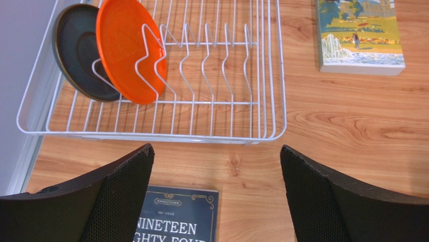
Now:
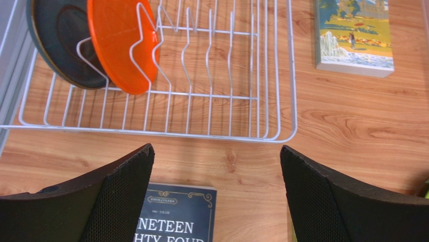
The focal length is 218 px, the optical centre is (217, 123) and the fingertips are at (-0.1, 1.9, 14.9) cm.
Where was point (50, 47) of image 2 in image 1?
[72, 68]
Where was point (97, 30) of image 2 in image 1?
[105, 49]
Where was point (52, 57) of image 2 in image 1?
[72, 75]
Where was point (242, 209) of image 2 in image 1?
[247, 212]
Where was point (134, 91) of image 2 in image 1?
[142, 101]
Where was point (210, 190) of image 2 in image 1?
[212, 192]
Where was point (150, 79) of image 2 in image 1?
[158, 90]
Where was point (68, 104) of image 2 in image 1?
[88, 116]
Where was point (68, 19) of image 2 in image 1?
[87, 43]
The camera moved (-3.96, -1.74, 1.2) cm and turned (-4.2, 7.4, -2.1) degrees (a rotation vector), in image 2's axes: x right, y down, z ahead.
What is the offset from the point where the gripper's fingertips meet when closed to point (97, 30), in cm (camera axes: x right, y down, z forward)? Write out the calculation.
Same point in image 1: (105, 49)
Lens distortion: small
Without the rotation = (105, 49) rotated by (4.2, -7.4, 2.1) degrees = (66, 19)
Parallax in x = 66 - 97 = -31 px
Pixels from centre = 66 - 217 = -151 px
Depth = (focal length * move right - pixels from centre * move ahead) / parallax = (218 * (-3.96) - (-151) * 1.2) / (-31) = (-863.28 - (-181.2)) / (-31) = -682.08 / (-31) = 22.0 cm
Right of the camera = (x - centre x) * depth / focal length = (97 - 217) * 22.0 / 218 = -12.1 cm
Down from the camera = (y - centre y) * depth / focal length = (30 - 123) * 22.0 / 218 = -9.4 cm
From the fingertips = (right, down, depth) - fingertips = (-12.1, -9.4, 22.0) - (-0.1, 1.9, 14.9) = (-12.0, -11.3, 7.1) cm
Is that point where the fingertips would close? no
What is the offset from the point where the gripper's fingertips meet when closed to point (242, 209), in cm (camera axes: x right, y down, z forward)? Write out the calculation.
Same point in image 1: (247, 212)
Lens distortion: small
Without the rotation = (247, 212) rotated by (4.2, -7.4, 2.1) degrees = (215, 194)
Parallax in x = 215 - 242 = -27 px
Pixels from centre = 215 - 217 = -2 px
Depth = (focal length * move right - pixels from centre * move ahead) / parallax = (218 * (-3.96) - (-2) * 1.2) / (-27) = (-863.28 - (-2.4)) / (-27) = -860.88 / (-27) = 31.9 cm
Right of the camera = (x - centre x) * depth / focal length = (242 - 217) * 31.9 / 218 = 3.7 cm
Down from the camera = (y - centre y) * depth / focal length = (209 - 123) * 31.9 / 218 = 12.6 cm
From the fingertips = (right, down, depth) - fingertips = (3.7, 12.6, 31.9) - (-0.1, 1.9, 14.9) = (3.8, 10.7, 17.0) cm
Is that point where the fingertips would close? no
